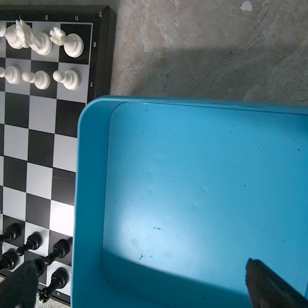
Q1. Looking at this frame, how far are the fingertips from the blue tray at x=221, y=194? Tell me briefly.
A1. The blue tray at x=221, y=194 sits 11.4 cm from the gripper's fingertips.

